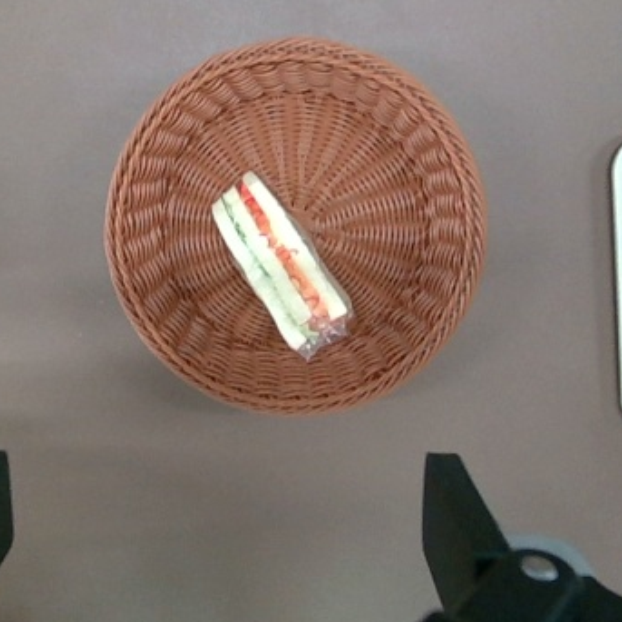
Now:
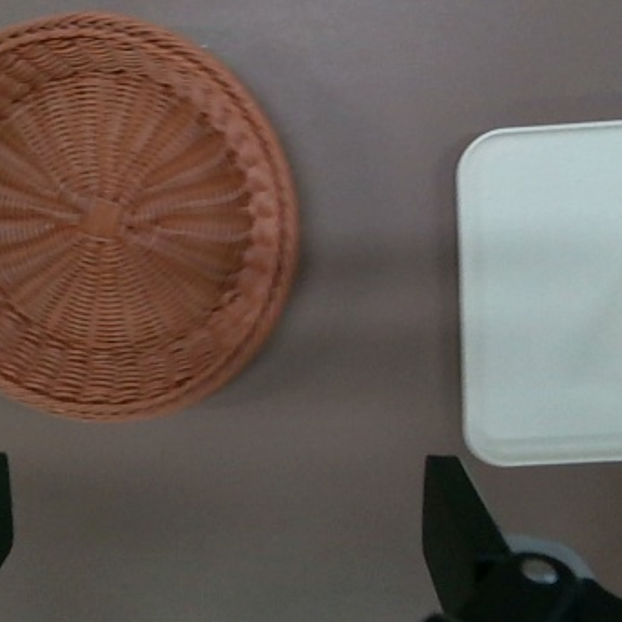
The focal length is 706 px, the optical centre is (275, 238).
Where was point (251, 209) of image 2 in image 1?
[429, 211]
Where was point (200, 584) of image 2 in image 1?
[376, 566]
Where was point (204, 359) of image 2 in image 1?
[395, 351]
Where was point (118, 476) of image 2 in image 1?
[298, 468]
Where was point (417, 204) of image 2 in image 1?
[574, 200]
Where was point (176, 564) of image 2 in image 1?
[353, 549]
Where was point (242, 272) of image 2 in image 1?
[421, 270]
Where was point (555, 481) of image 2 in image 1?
out of view
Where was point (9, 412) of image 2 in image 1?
[194, 415]
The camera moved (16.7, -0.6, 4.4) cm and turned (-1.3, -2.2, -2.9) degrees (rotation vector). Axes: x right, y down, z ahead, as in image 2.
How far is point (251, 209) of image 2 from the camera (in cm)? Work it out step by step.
Match in image 1: (429, 211)
Lens distortion: small
With the camera's turn undone = (429, 211) rotated by (1.3, 2.2, 2.9) degrees = (459, 203)
Shift in x = 459 - 251 = 208 px
Pixels from centre = 459 - 275 = 184 px
Depth = (focal length * move right - pixels from centre * move ahead) / shift = (706 * 16.7 - 184 * 4.4) / 208 = (11790.2 - 809.6) / 208 = 10980.6 / 208 = 52.8 cm
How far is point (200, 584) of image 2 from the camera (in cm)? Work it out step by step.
Match in image 1: (376, 566)
Lens distortion: small
With the camera's turn undone = (376, 566) rotated by (1.3, 2.2, 2.9) degrees = (386, 554)
Shift in x = 386 - 200 = 186 px
Pixels from centre = 386 - 275 = 111 px
Depth = (focal length * move right - pixels from centre * move ahead) / shift = (706 * 16.7 - 111 * 4.4) / 186 = (11790.2 - 488.4) / 186 = 11301.8 / 186 = 60.8 cm
